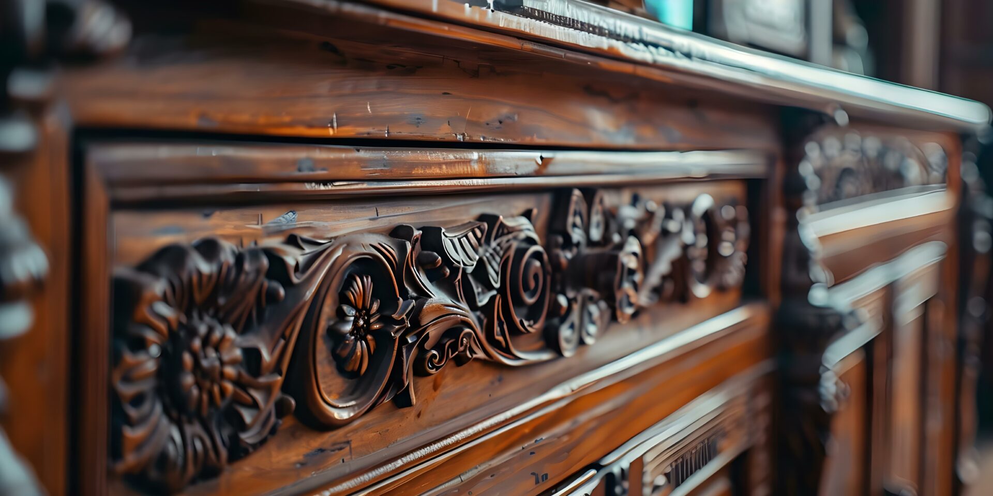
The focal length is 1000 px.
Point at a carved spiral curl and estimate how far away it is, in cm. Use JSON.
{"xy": [526, 285], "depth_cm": 75.2}
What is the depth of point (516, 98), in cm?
71.0
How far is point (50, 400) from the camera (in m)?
0.46
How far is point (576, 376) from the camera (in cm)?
82.5
